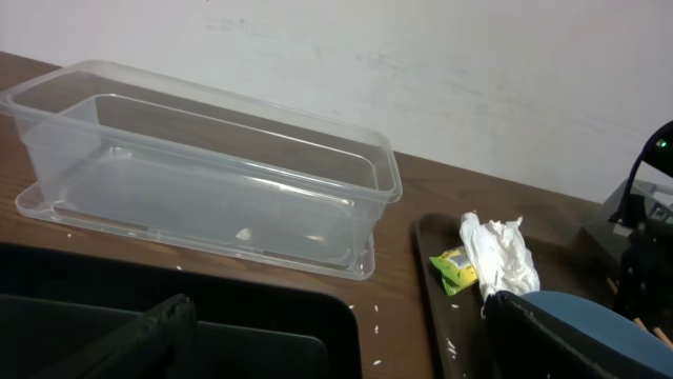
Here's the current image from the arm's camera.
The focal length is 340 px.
### What lateral offset do the fingertips have to make up to be aligned with the white tissue paper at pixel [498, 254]?
[a] left 17 cm [b] right 17 cm
b

### Please estimate how far the white tissue paper lies ahead of the gripper tips along its pointing axis.
[a] 11 cm [b] 22 cm
b

